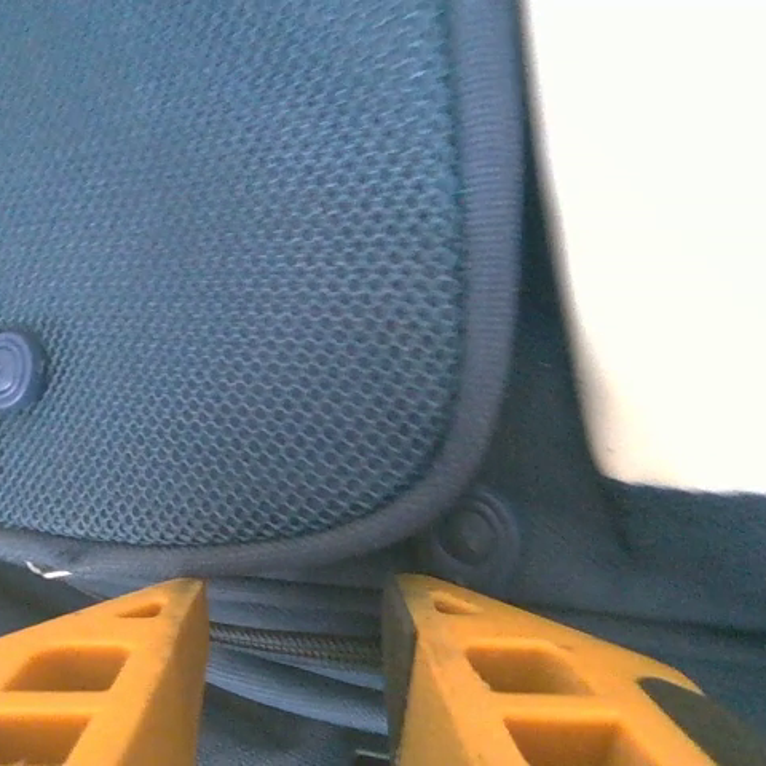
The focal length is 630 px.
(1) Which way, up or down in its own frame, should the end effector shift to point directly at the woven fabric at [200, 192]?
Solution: up
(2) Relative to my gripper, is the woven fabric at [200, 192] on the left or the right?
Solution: left
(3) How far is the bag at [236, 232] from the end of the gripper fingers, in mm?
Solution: about 55 millimetres
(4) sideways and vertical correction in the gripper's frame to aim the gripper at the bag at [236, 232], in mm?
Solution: 8 millimetres left, then 53 millimetres up
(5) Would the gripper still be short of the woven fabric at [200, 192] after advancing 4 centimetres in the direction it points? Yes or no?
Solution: no
